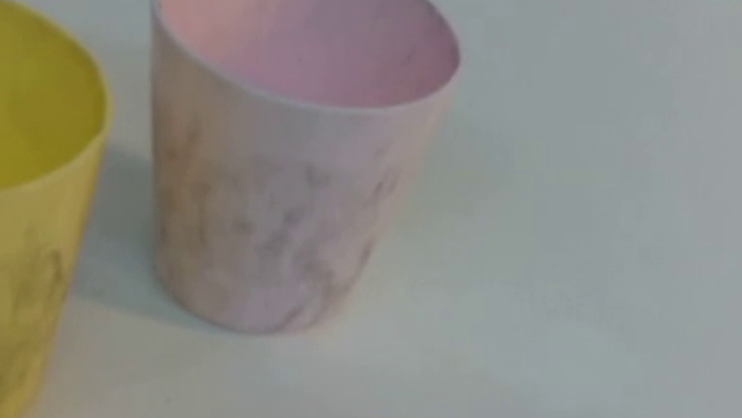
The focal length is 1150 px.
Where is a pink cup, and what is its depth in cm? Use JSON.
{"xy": [302, 67], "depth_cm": 33.3}
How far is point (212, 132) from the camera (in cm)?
27.3
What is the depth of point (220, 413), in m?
0.305
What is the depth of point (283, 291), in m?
0.316
